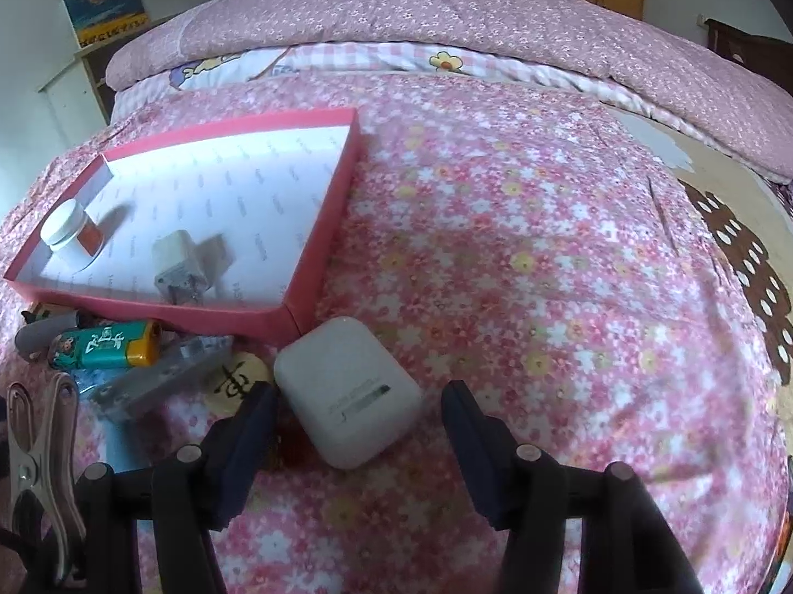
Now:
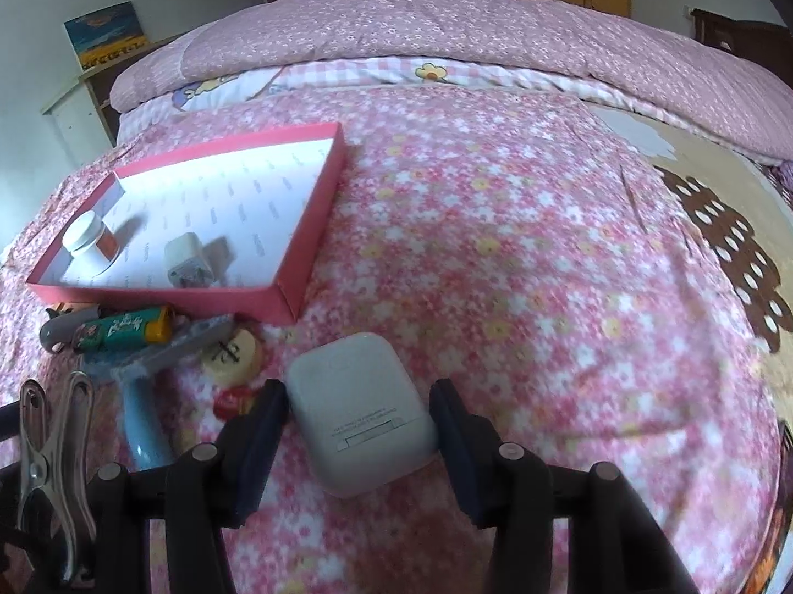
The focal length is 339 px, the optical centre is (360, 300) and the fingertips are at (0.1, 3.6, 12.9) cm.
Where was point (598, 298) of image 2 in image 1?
[636, 328]
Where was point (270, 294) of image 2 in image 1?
[278, 317]
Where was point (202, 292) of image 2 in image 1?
[195, 309]
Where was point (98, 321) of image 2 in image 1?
[76, 333]
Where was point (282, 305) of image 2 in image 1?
[291, 327]
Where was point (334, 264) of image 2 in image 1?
[350, 275]
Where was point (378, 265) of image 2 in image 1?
[401, 279]
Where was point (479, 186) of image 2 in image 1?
[511, 191]
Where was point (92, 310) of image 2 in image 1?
[70, 317]
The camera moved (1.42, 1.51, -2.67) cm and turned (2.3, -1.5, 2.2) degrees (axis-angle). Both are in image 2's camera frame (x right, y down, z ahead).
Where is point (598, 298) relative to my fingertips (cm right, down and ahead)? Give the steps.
In image 1: (636, 328)
Lens distortion: too large to triangulate
Depth by eye ≈ 15.4 cm
Right of the camera ≈ 13.1 cm
Down from the camera ≈ -0.1 cm
From the fingertips = (right, down, depth) − fingertips = (13.1, -0.1, 15.4) − (0.1, 3.6, 12.9) = (13.0, -3.7, 2.5) cm
Between the fingers? no
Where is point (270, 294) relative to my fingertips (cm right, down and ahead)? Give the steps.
In image 1: (278, 317)
Lens distortion: small
Corrected for the turn = (278, 317) rotated by (-2.3, 1.5, -2.2) degrees = (288, 333)
Shift in y = 333 − 294 = 39 px
Pixels from centre = 333 − 300 = 33 px
Depth = (focal length × move down − pixels from centre × move ahead) ÷ shift = (339 × 1.51 − 33 × (-2.67)) ÷ 39 = (511.89 − (-88.11)) ÷ 39 = 600 ÷ 39 = 15.4 cm
Right of the camera = (x − centre x) × depth ÷ focal length = (270 − 360) × 15.4 ÷ 339 = -4.1 cm
Down from the camera = (y − centre y) × depth ÷ focal length = (294 − 300) × 15.4 ÷ 339 = -0.3 cm
From the fingertips = (right, down, depth) − fingertips = (-4.1, -0.3, 15.4) − (0.1, 3.6, 12.9) = (-4.2, -3.9, 2.5) cm
Between the fingers? no
